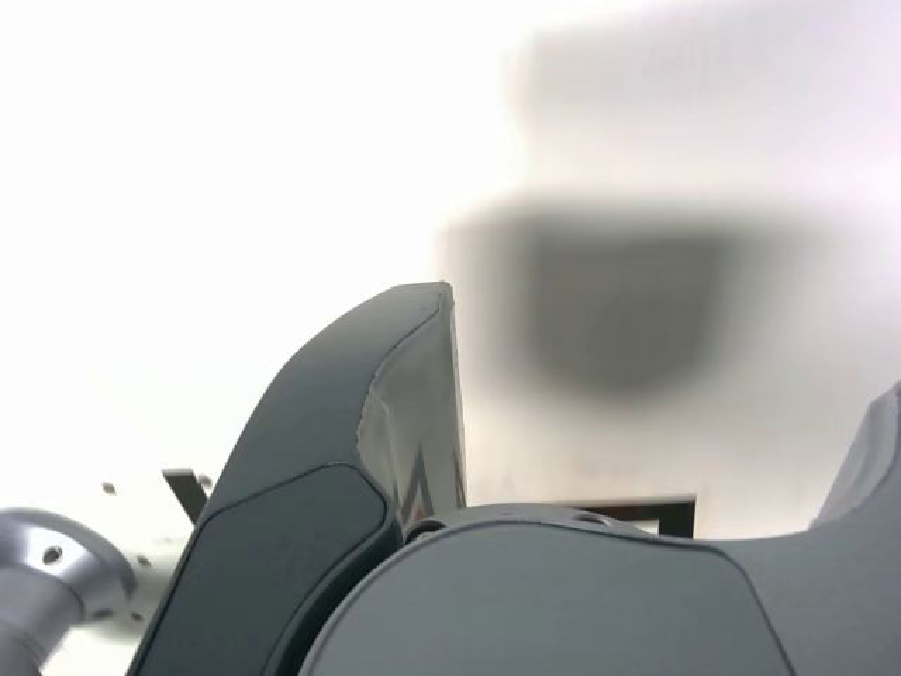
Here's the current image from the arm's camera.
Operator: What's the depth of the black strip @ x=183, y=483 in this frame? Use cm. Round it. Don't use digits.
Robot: Thirty-two centimetres.
